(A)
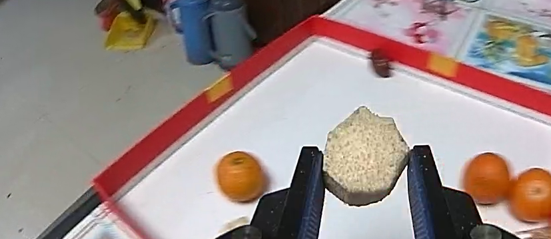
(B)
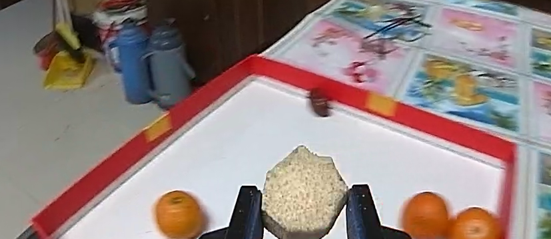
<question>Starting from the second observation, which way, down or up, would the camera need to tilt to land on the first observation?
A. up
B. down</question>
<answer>B. down</answer>
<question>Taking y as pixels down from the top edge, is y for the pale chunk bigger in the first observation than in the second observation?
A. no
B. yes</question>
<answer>A. no</answer>
